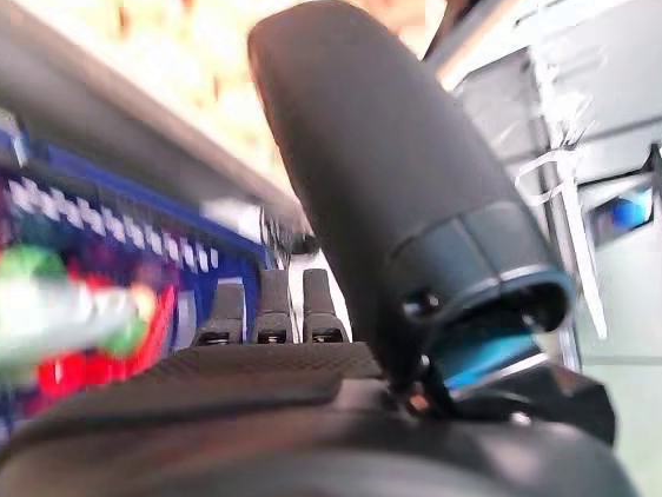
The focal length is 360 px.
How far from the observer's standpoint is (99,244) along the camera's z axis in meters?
0.487

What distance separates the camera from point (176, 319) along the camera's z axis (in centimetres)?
64.3

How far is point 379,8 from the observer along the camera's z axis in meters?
0.508

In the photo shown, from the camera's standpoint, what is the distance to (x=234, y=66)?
37.2cm

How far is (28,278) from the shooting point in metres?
0.468

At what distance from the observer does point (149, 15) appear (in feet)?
1.027

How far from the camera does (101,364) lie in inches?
21.88
